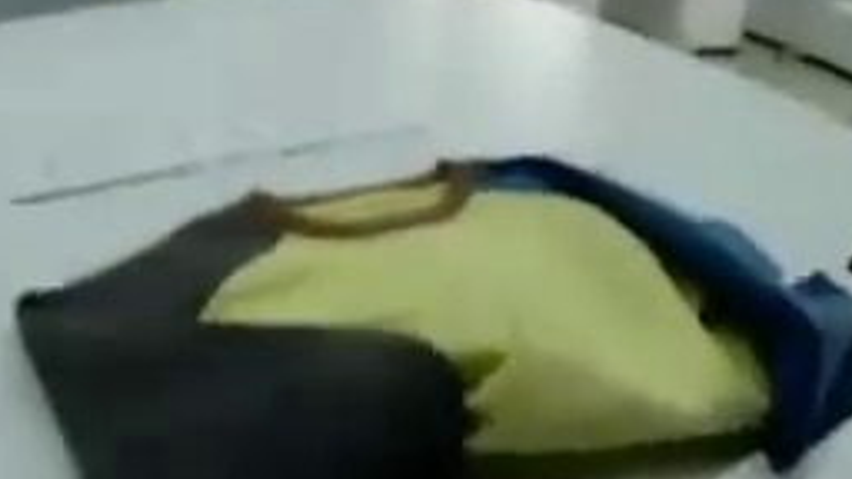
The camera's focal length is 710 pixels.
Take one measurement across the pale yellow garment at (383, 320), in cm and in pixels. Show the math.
Physical size ≈ 19.9 cm
Edges: (211, 320), (700, 320)
Size in the image = 700 − 211 = 489 px
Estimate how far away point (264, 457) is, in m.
0.200
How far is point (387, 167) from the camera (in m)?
0.459
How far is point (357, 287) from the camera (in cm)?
30.9
